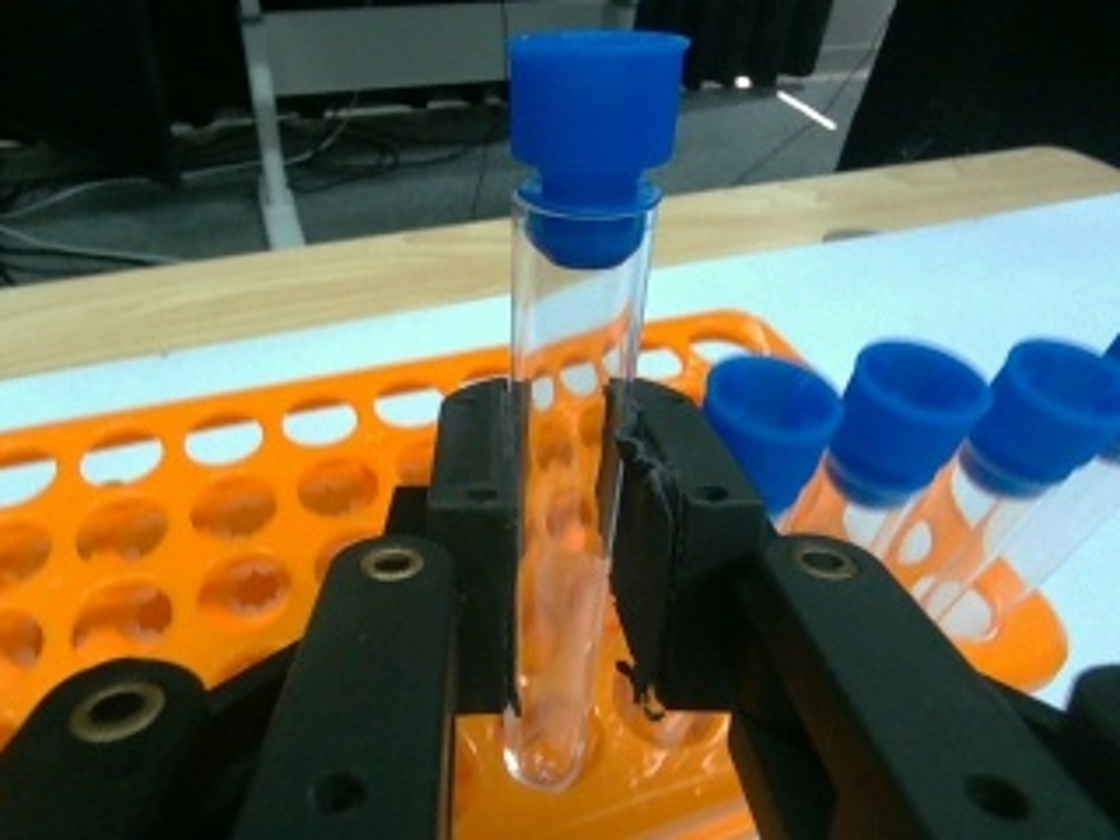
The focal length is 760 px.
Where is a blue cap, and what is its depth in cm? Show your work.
Position in the image: (771, 407)
Endpoints: (738, 358), (814, 467)
Apparent size = sqrt((814 - 738)^2 + (467 - 358)^2) = 133 px
True size: about 1.6 cm
Depth = focal length * true size / apparent size = 760 * 1.6 / 133 = 9.1 cm
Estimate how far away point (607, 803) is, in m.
0.12
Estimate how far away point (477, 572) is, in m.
0.08
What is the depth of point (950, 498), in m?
0.11
